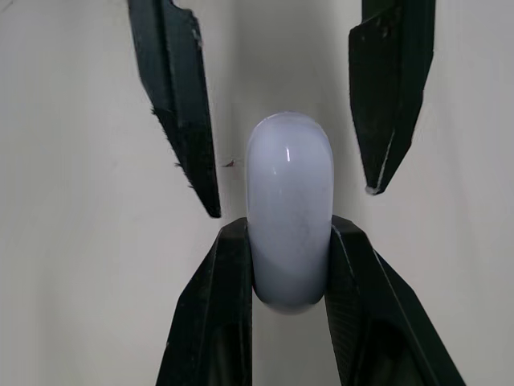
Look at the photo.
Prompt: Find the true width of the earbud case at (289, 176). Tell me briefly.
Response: The width of the earbud case at (289, 176) is 0.021 m.

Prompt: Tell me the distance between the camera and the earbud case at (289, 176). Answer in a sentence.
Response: In this image, the depth of the earbud case at (289, 176) is roughly 0.071 m.

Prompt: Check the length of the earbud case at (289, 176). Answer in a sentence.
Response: Taking its longest dimension, the earbud case at (289, 176) measures about 0.051 m.

